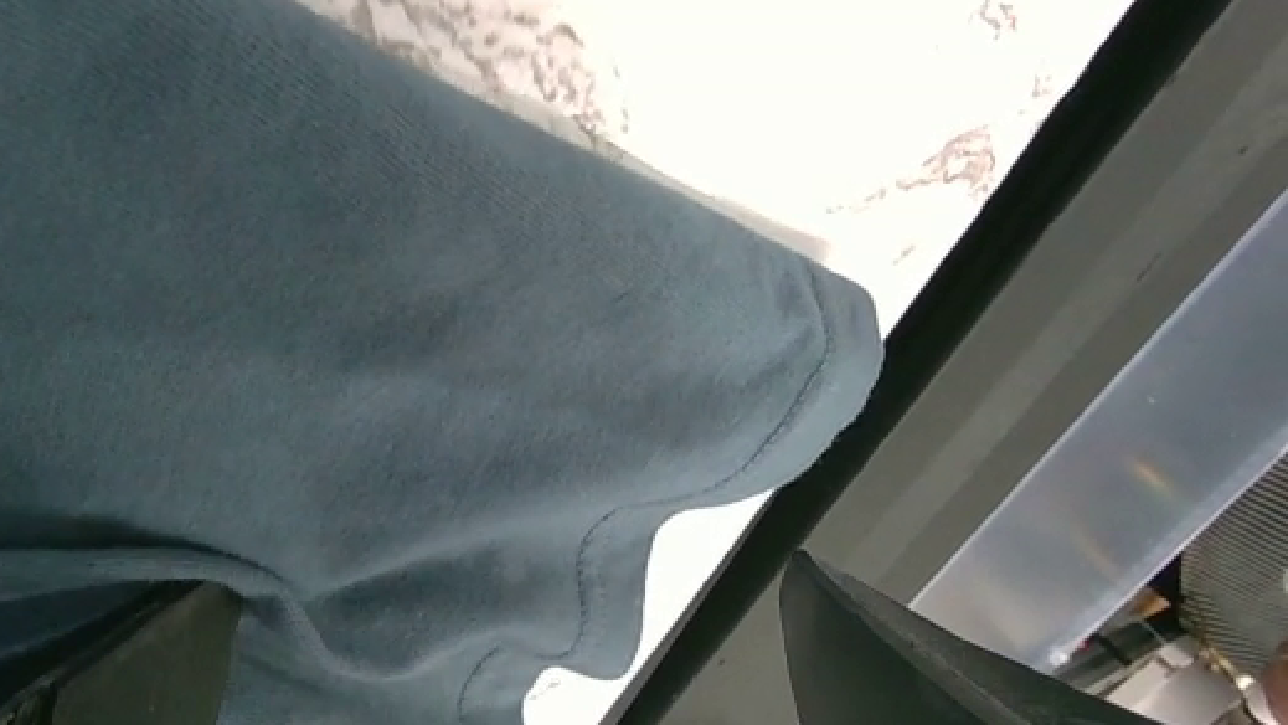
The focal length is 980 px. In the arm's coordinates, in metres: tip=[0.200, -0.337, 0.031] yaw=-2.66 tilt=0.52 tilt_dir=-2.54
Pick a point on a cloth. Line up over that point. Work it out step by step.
Cloth: at (115, 284)
Where the gripper would land: (470, 539)
Error right in the picture ≈ -0.037 m
Error up in the picture ≈ 0.061 m
Picture right, in the arm's axes = (cos(yaw), sin(yaw)) = (cos(-2.66), sin(-2.66)) = (-0.886, -0.463)
Picture up, in the arm's axes = (-sin(yaw), cos(yaw)) = (0.463, -0.886)
Move = error right * picture right + error up * picture up = -0.037 * (-0.886, -0.463) + 0.061 * (0.463, -0.886) = (0.061, -0.037) m
Target = tip + move = (0.200, -0.337) + (0.061, -0.037) = (0.261, -0.374) m
Distance to move = sqrt(0.061^2 + (-0.037)^2) = 0.071 m
Lined up before moving (within 0.02 m)? 0.071 >= 0.02, so no
